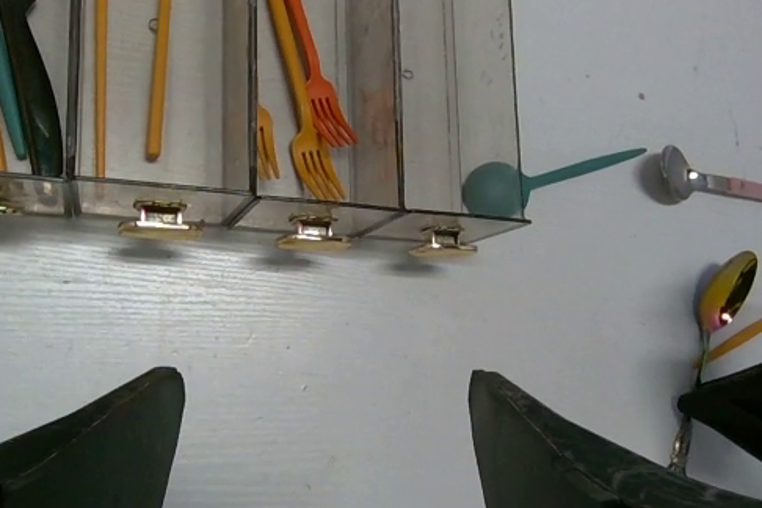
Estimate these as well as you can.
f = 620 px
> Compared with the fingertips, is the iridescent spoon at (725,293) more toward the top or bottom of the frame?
top
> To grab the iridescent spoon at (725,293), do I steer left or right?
right
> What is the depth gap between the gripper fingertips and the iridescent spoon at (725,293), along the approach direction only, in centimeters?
23.0
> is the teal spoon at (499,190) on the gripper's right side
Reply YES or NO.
YES
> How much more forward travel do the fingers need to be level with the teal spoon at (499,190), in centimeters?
21.2
